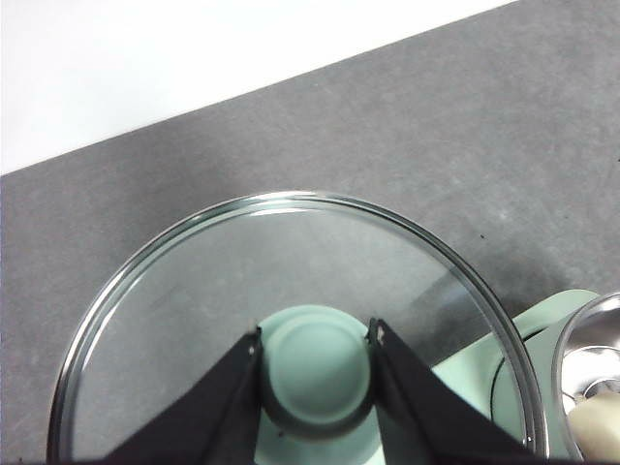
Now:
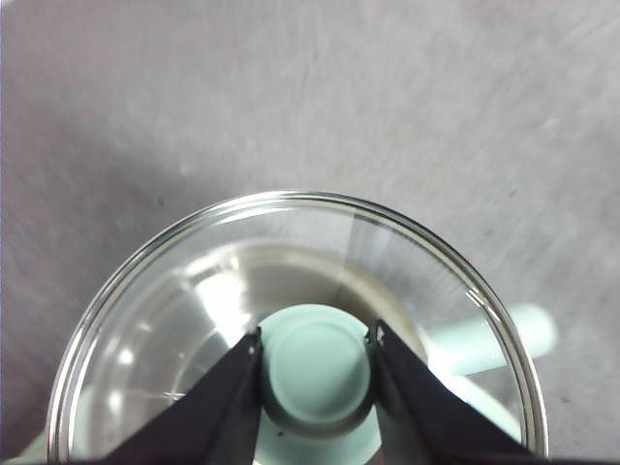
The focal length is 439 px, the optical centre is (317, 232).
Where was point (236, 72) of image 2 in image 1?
[552, 153]
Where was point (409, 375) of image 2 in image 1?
on the gripper
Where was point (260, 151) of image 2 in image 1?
[565, 222]
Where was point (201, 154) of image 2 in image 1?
[517, 209]
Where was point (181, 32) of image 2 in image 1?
[511, 111]
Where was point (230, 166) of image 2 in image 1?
[539, 226]
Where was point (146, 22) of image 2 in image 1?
[485, 96]
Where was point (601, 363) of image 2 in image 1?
out of view
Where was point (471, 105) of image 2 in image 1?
out of view
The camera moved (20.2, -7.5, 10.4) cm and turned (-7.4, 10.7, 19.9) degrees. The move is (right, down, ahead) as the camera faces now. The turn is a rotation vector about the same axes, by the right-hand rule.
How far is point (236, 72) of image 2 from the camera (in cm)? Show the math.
Same point in image 1: (552, 153)
Lens distortion: small
With the camera's turn undone = (552, 153) rotated by (7.4, -10.7, -19.9) degrees = (416, 41)
Disparity in x = 416 - 236 = 180 px
Pixels from centre = 416 - 317 = 99 px
Depth = (focal length * move right - pixels from centre * move ahead) / disparity = (439 * 20.2 - 99 * 10.4) / 180 = (8867.8 - 1029.6) / 180 = 7838.2 / 180 = 43.5 cm
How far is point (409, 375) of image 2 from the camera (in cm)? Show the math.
Same point in image 1: it moves with the camera, so can't triangulate
Estimated depth ~ 9.1 cm
